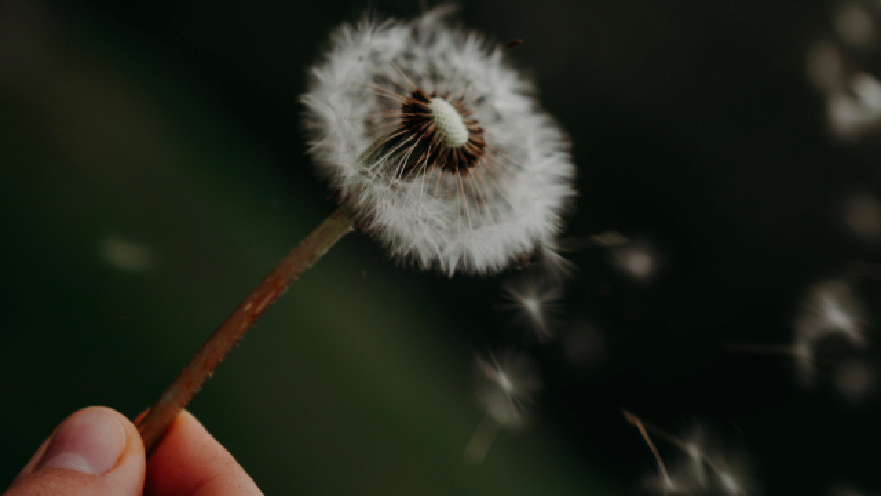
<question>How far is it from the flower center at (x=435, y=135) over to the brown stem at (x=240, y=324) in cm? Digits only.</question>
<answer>5</answer>
